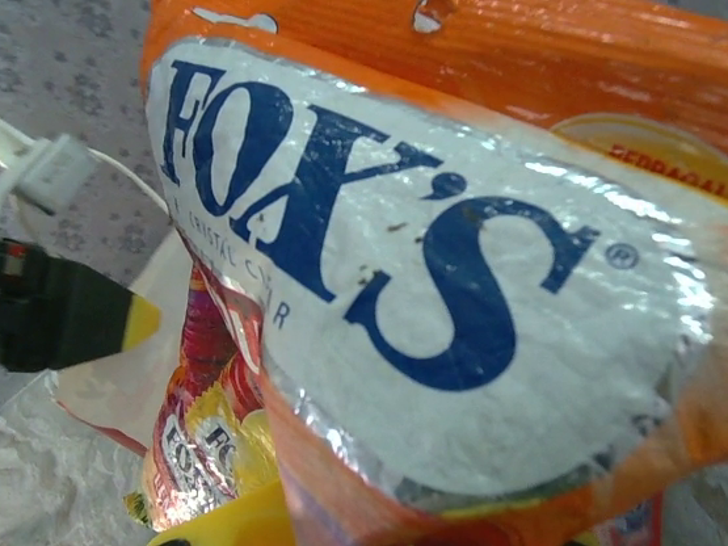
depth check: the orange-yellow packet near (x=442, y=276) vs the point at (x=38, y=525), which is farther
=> The point at (x=38, y=525).
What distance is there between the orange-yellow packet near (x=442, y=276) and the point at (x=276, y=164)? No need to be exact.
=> 1 inch.
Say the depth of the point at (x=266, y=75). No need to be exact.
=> 3 inches.
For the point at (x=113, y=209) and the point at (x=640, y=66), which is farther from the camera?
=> The point at (x=113, y=209).
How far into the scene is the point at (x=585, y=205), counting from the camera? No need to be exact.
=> 2 inches.
